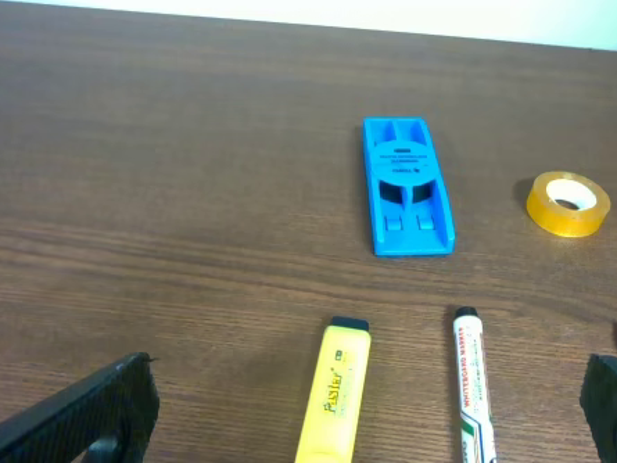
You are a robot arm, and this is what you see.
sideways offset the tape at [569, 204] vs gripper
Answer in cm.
right: 14.6 cm
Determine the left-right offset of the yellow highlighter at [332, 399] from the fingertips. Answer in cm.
left: 2.1 cm
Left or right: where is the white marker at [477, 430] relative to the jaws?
right
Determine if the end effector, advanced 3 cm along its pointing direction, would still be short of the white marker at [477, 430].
yes
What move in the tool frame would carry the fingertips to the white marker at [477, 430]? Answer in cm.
right: 4.9 cm, down: 11.1 cm, forward: 7.8 cm
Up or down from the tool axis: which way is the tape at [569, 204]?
down
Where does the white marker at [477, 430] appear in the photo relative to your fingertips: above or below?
below
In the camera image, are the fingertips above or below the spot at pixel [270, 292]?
below
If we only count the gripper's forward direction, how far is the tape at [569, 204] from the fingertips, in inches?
about 9.4 in
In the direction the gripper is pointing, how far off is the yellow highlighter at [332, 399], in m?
about 0.090 m
